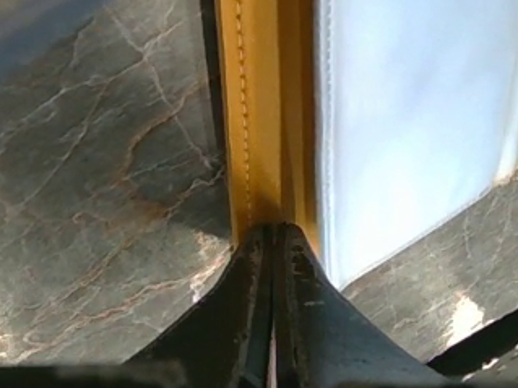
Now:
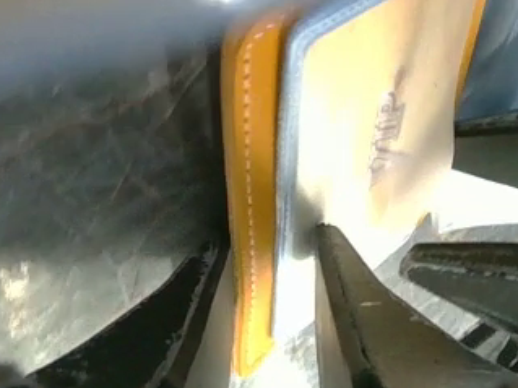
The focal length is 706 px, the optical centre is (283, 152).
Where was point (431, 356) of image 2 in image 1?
on the gripper
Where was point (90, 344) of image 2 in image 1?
on the gripper
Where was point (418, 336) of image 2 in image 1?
on the gripper
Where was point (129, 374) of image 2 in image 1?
on the gripper
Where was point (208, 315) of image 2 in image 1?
on the gripper
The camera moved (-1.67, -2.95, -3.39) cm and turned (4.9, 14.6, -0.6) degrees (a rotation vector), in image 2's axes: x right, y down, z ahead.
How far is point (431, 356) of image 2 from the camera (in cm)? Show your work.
Match in image 1: it moves with the camera, so can't triangulate
Estimated depth ≈ 8.0 cm
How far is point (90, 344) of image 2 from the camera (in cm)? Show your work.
Match in image 1: it moves with the camera, so can't triangulate
Estimated depth ≈ 8.4 cm
